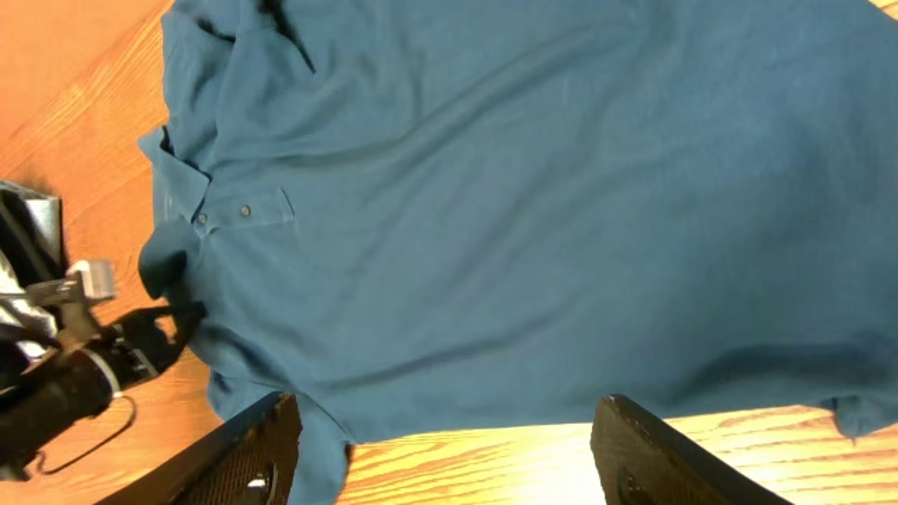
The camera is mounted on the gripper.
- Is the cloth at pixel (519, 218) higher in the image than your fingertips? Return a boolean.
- true
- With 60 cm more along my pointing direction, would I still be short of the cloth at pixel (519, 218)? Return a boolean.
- false
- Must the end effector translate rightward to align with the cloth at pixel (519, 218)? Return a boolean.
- true
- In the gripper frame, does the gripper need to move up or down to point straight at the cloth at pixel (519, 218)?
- down
